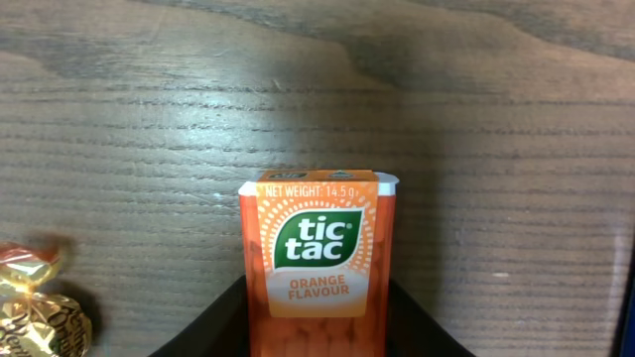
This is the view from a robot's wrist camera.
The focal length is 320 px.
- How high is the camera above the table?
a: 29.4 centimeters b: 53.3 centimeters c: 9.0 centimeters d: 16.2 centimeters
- c: 9.0 centimeters
